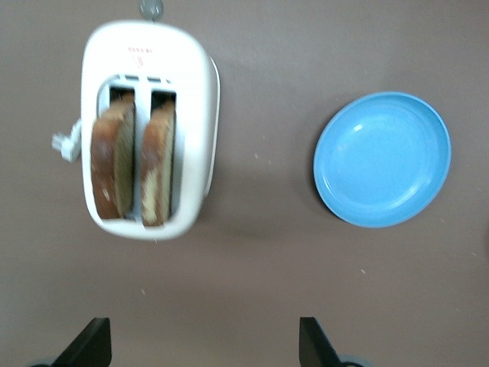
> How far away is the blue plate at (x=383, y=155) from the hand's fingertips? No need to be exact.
About 420 millimetres straight-line.
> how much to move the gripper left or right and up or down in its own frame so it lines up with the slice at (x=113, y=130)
The gripper should go 82 millimetres left and 112 millimetres up.
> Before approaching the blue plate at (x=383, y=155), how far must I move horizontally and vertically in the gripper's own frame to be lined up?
You'd move 245 millimetres right and 105 millimetres up.
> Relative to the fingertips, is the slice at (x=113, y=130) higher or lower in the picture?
In the picture, the slice at (x=113, y=130) appears higher than the fingertips.
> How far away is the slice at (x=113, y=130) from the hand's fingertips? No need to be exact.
About 177 millimetres straight-line.
